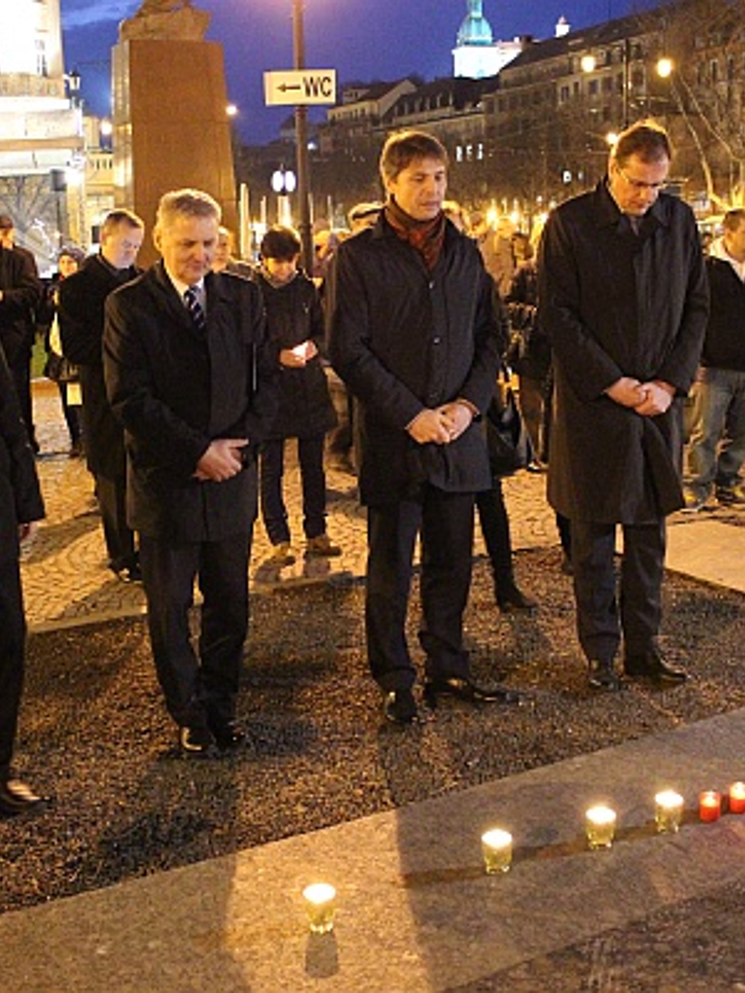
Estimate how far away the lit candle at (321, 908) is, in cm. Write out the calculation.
Opposite edges: (319, 882), (319, 934)
Actual span ≈ 14.3 cm
Span in pixels = 934 - 882 = 52 px
Focal length ≈ 1430 px
Distance from the camera = focal length × actual span / span in pixels = 1430 × 14.3 / 52 = 393.2 cm
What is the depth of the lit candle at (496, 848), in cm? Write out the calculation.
Opposite edges: (496, 827), (496, 875)
Actual span ≈ 14.1 cm
Span in pixels = 875 - 827 = 48 px
Distance from the camera = focal length × actual span / span in pixels = 1430 × 14.1 / 48 = 420.1 cm
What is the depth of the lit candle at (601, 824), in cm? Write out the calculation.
Opposite edges: (600, 804), (600, 849)
Actual span ≈ 14.0 cm
Span in pixels = 849 - 804 = 45 px
Distance from the camera = focal length × actual span / span in pixels = 1430 × 14.0 / 45 = 444.9 cm
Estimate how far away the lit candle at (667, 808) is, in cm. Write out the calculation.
Opposite edges: (669, 788), (669, 832)
Actual span ≈ 13.9 cm
Span in pixels = 832 - 788 = 44 px
Distance from the camera = focal length × actual span / span in pixels = 1430 × 13.9 / 44 = 451.8 cm
